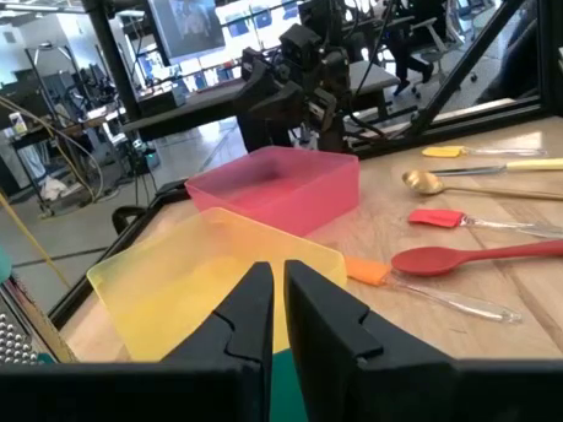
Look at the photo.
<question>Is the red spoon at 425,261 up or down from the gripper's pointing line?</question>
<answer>Down.</answer>
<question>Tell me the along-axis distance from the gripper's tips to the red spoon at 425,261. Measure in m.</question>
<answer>Roughly 0.249 m.</answer>
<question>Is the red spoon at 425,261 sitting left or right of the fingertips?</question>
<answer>Right.</answer>
